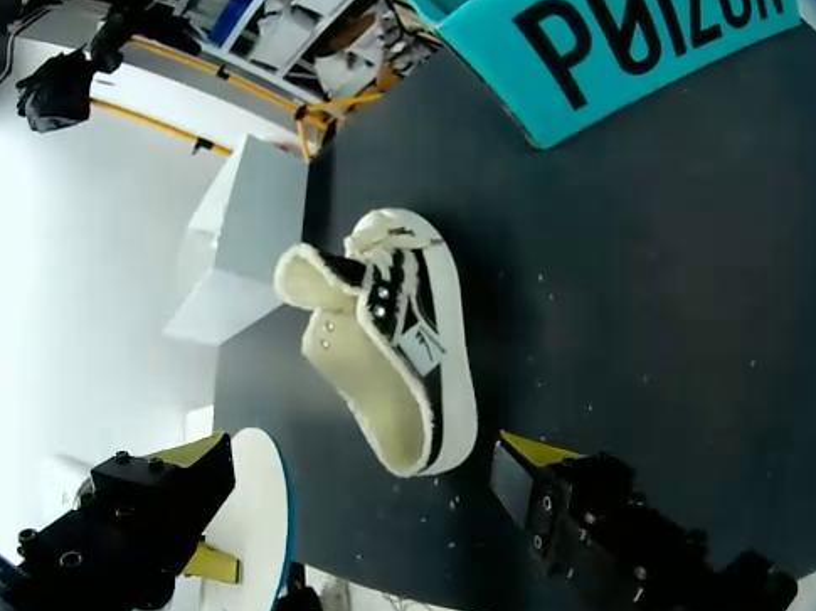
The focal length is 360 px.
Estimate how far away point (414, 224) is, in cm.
32.6
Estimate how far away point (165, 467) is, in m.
0.079
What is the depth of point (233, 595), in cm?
18.6
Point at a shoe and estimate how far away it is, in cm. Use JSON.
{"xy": [389, 322], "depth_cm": 25.4}
